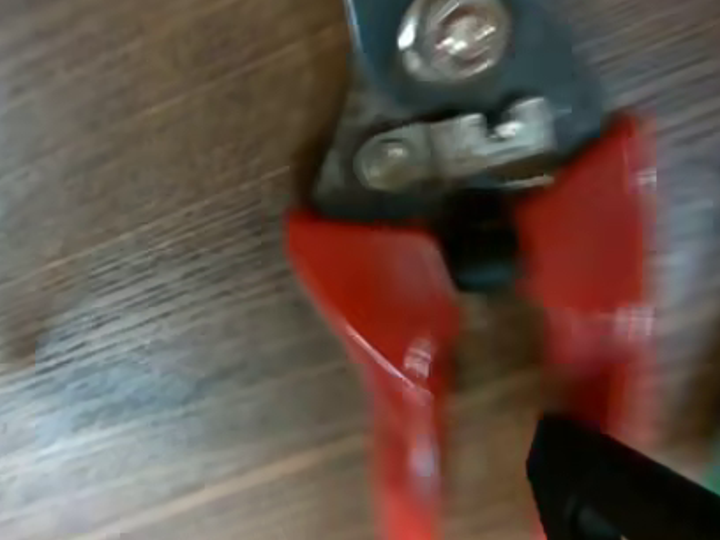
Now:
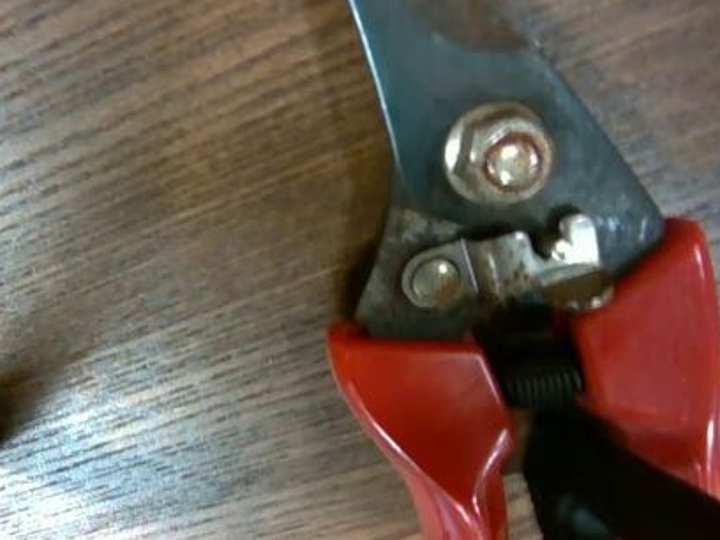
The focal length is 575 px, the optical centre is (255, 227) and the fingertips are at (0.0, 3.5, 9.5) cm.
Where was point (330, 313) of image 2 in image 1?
[290, 201]
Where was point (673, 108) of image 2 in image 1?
out of view
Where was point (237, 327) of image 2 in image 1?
[205, 225]
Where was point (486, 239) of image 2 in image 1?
[438, 120]
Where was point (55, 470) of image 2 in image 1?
[39, 371]
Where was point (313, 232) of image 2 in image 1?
[275, 128]
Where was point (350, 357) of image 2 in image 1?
[305, 238]
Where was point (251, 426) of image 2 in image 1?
[224, 323]
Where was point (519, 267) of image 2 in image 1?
[470, 147]
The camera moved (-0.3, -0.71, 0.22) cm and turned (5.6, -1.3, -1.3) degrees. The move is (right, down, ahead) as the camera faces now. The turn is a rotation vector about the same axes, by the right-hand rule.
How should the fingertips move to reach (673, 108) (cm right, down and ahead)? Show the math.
Same point in image 1: out of view, so can't triangulate
Depth by eye ≈ 7.8 cm
Right of the camera = (x - centre x) * depth / focal length = (673 - 255) * 7.8 / 575 = 5.7 cm
Down from the camera = (y - centre y) * depth / focal length = (108 - 227) * 7.8 / 575 = -1.6 cm
From the fingertips = (right, down, depth) - fingertips = (5.7, -1.6, 7.8) - (0.0, 3.5, 9.5) = (5.7, -5.1, -1.7) cm
Between the fingers? no
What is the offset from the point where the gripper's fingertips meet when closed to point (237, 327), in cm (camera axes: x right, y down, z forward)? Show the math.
Same point in image 1: (205, 225)
Lens distortion: small
Corrected for the turn = (205, 225) rotated by (-5.6, 1.3, 1.3) degrees = (217, 280)
Disparity in y = 280 - 327 = -47 px
Pixels from centre = 280 - 227 = 53 px
Depth = (focal length * move down - pixels from centre * move ahead) / disparity = (575 * (-0.71) - 53 * 0.22) / (-47) = (-408.25 - 11.66) / (-47) = -419.91 / (-47) = 8.9 cm
Right of the camera = (x - centre x) * depth / focal length = (237 - 255) * 8.9 / 575 = -0.3 cm
Down from the camera = (y - centre y) * depth / focal length = (327 - 227) * 8.9 / 575 = 1.5 cm
From the fingertips = (right, down, depth) - fingertips = (-0.3, 1.5, 8.9) - (0.0, 3.5, 9.5) = (-0.3, -2.0, -0.6) cm
Between the fingers? no
